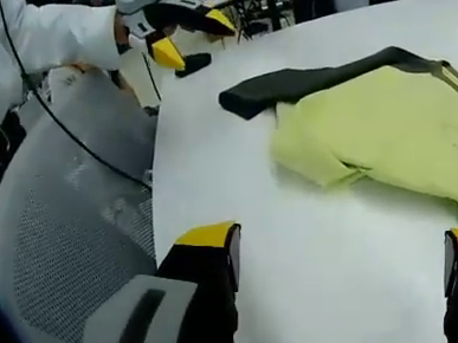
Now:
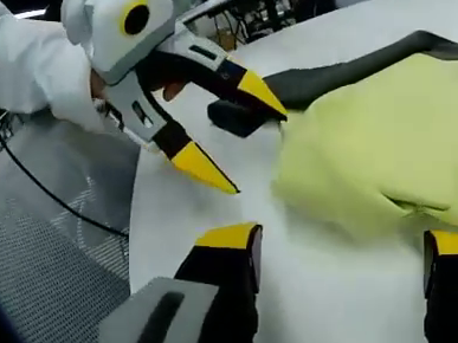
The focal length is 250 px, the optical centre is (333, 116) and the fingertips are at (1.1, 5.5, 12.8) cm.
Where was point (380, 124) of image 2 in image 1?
[343, 117]
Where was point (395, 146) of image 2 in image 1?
[350, 131]
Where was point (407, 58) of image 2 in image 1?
[378, 69]
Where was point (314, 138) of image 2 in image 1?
[298, 123]
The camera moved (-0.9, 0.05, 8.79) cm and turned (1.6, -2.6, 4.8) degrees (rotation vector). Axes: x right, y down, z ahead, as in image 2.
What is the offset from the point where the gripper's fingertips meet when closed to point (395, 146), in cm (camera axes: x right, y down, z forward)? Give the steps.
Same point in image 1: (350, 131)
Lens distortion: too large to triangulate
Depth by eye ≈ 13.4 cm
Right of the camera = (x - centre x) × depth / focal length = (395 - 333) × 13.4 / 250 = 3.3 cm
Down from the camera = (y - centre y) × depth / focal length = (146 - 116) × 13.4 / 250 = 1.6 cm
From the fingertips = (right, down, depth) - fingertips = (3.3, 1.6, 13.4) - (1.1, 5.5, 12.8) = (2.2, -3.9, 0.6) cm
Between the fingers? no
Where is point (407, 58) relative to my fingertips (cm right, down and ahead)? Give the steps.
Same point in image 1: (378, 69)
Lens distortion: too large to triangulate
Depth by eye ≈ 27.6 cm
Right of the camera ≈ 8.6 cm
Down from the camera ≈ -6.7 cm
From the fingertips = (right, down, depth) - fingertips = (8.6, -6.7, 27.6) - (1.1, 5.5, 12.8) = (7.5, -12.2, 14.8) cm
Between the fingers? no
